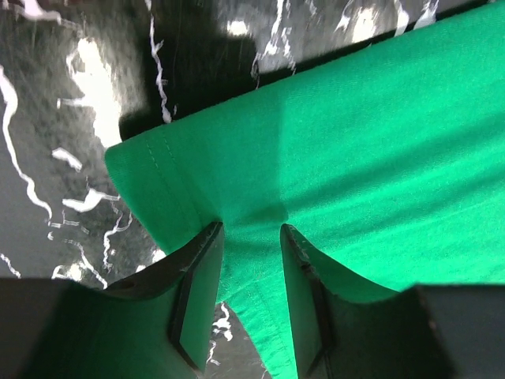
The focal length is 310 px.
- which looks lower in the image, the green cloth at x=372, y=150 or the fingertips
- The fingertips
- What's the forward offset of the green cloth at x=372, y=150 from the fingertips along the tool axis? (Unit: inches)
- 0.9 inches
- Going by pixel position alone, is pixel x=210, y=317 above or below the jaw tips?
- Below
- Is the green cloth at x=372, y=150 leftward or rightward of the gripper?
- Right
